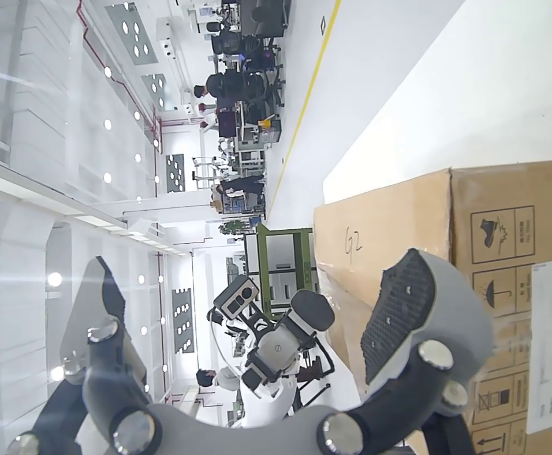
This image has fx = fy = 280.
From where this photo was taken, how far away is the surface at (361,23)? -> 6.0 feet
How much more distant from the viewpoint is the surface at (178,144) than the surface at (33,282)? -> 8.6 feet
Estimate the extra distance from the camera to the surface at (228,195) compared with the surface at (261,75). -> 4.5 feet
